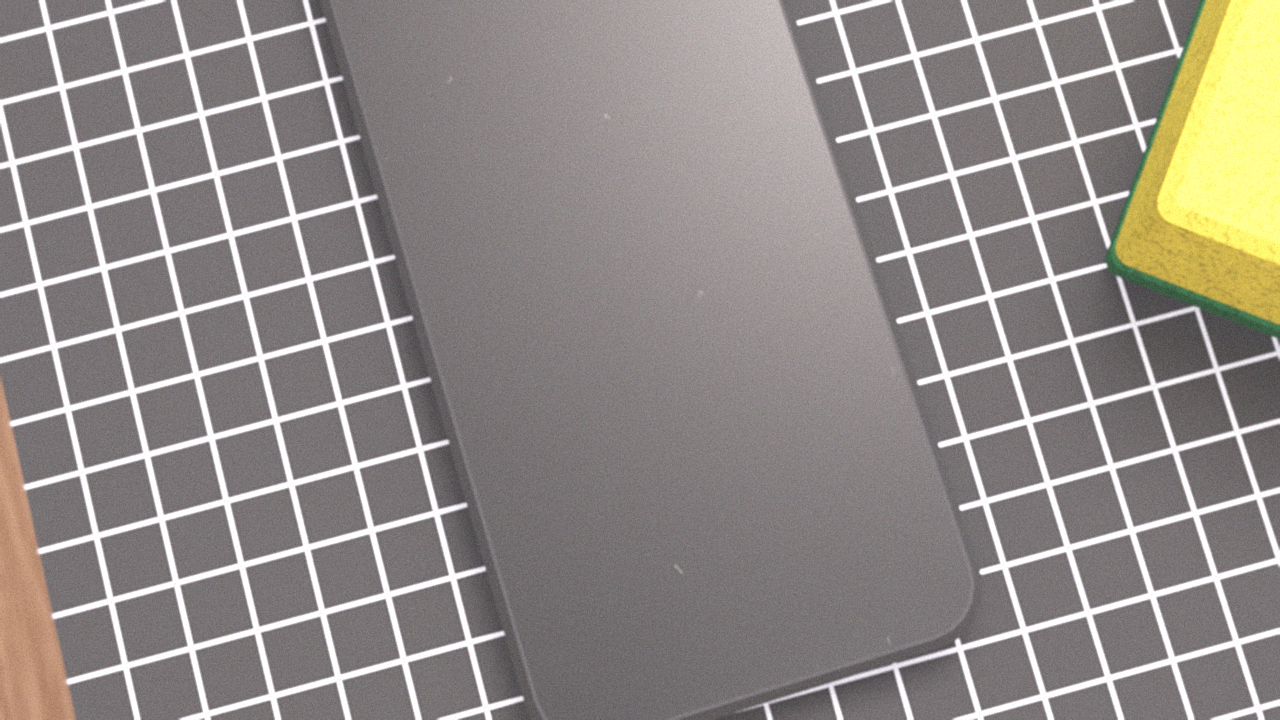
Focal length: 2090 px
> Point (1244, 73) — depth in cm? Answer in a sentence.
The depth is 28.6 centimetres.
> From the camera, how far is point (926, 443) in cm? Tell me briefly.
30.4 centimetres, roughly.
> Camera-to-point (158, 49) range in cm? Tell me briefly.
Depth: 32.4 centimetres.
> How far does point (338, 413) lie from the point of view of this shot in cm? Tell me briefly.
31.3 centimetres or so.
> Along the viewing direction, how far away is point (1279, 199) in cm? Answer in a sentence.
Point (1279, 199) sits about 28.3 centimetres away.
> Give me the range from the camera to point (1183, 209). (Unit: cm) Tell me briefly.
Close to 28.3 centimetres.
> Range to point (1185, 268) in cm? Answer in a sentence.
It's roughly 30.0 centimetres from the lens.
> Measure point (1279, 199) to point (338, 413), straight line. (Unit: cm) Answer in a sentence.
My estimate is 13.8 centimetres.
